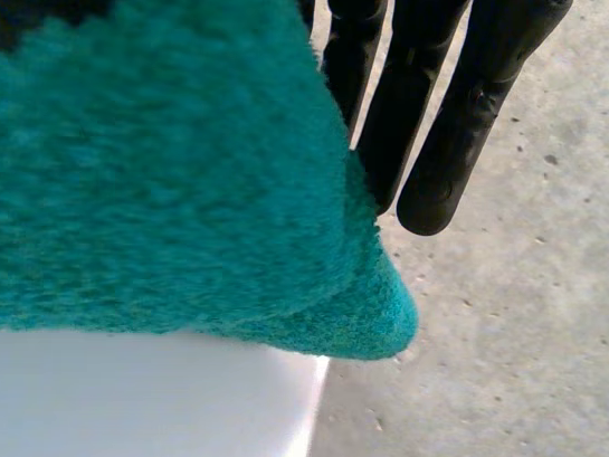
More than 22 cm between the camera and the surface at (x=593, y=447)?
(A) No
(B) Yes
B
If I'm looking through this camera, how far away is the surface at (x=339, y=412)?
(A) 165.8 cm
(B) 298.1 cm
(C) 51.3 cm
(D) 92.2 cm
C
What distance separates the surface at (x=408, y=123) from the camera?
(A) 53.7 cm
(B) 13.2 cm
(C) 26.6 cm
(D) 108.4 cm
B
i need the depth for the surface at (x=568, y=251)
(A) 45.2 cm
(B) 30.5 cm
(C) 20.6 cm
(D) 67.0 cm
A
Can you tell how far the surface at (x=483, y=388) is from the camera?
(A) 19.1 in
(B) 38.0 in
A
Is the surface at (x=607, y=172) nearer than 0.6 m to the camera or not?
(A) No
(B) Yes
B
